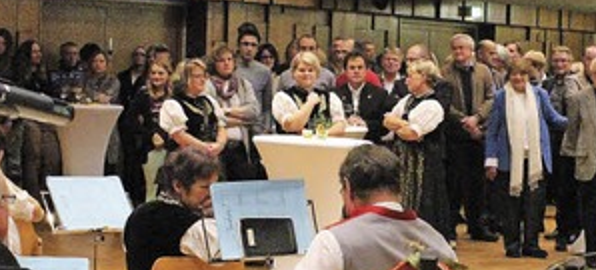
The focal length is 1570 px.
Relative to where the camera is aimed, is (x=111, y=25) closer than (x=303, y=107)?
No

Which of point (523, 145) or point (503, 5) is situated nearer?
point (523, 145)

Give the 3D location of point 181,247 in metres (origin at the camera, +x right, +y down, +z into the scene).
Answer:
(-0.39, 0.38, 5.34)

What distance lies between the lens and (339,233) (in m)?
4.13

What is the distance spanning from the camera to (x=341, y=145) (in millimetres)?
8174

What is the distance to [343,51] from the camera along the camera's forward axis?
41.3 feet

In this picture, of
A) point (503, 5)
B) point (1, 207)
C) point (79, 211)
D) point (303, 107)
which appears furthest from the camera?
point (503, 5)

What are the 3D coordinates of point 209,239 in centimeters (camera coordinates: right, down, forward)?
(-30, 35, 533)

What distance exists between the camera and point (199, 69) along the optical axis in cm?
956

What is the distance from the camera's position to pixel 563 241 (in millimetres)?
11360

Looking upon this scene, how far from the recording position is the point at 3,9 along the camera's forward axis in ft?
43.3

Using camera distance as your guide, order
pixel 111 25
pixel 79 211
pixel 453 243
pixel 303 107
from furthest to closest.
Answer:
1. pixel 111 25
2. pixel 453 243
3. pixel 303 107
4. pixel 79 211

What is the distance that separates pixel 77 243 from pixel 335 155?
301cm

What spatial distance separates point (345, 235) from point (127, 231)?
56.1 inches

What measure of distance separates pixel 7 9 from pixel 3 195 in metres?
9.91

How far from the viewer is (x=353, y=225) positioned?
13.6 ft

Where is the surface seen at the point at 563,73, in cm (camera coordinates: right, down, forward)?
(203, -48, 1198)

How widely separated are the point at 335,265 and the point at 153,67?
280 inches

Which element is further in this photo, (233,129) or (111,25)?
(111,25)

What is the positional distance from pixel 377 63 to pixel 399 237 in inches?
402

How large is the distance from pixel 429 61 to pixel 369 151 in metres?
5.81

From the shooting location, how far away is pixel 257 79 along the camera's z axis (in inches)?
456

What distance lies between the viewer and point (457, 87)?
450 inches
